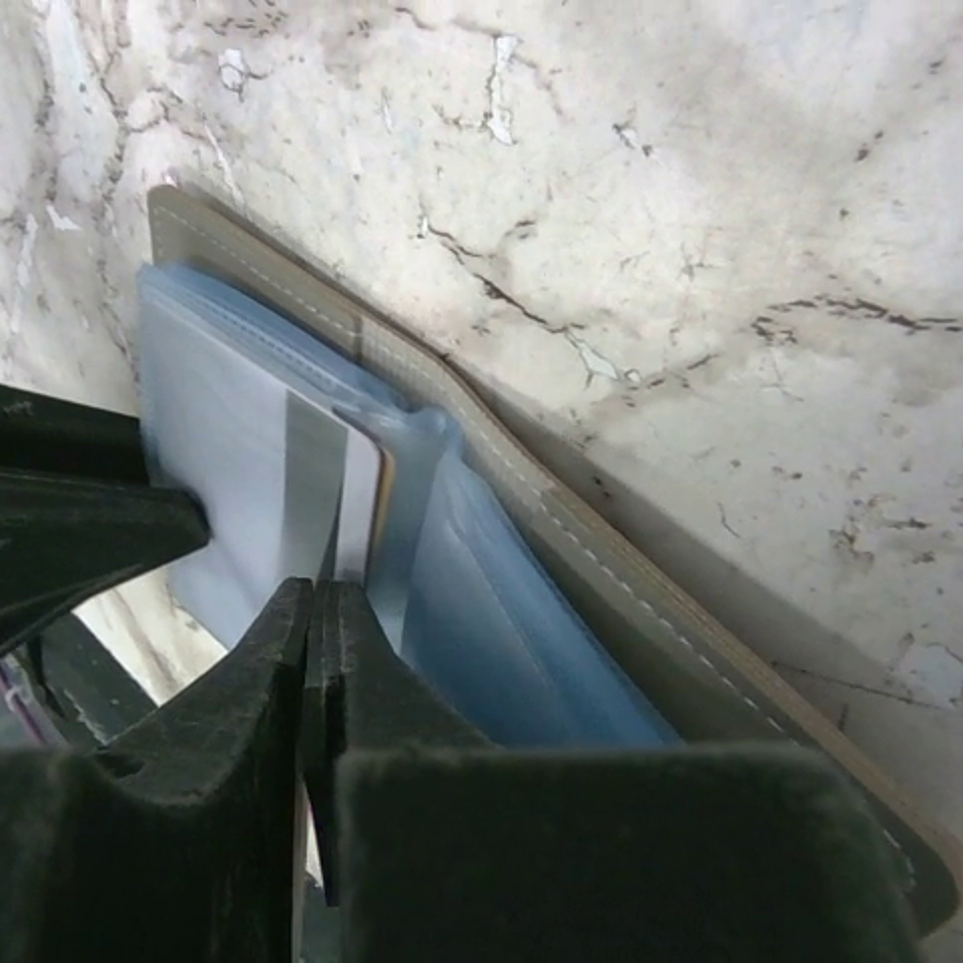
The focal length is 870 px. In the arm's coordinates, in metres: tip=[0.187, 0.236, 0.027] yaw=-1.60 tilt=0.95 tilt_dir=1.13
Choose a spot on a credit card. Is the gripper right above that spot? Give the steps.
Credit card: pixel (360, 512)
Going straight down, the gripper lands at: (394, 558)
Error right in the picture ≈ 0.006 m (measured in the arm's xy plane; from this camera angle, the point appears left of the landing spot)
Error up in the picture ≈ 0.018 m
Picture right, in the arm's axes = (cos(yaw), sin(yaw)) = (cos(-1.60), sin(-1.60)) = (-0.029, -1.000)
Picture up, in the arm's axes = (-sin(yaw), cos(yaw)) = (1.000, -0.029)
Move = error right · picture right + error up · picture up = 0.006 · (-0.029, -1.000) + 0.018 · (1.000, -0.029) = (0.018, -0.007) m
Goal = tip + move = (0.187, 0.236) + (0.018, -0.007) = (0.205, 0.229) m
Length of the move = √(0.018² + (-0.007)²) = 0.019 m
Lined up (within 0.02 m)? 0.019 < 0.02, so yes
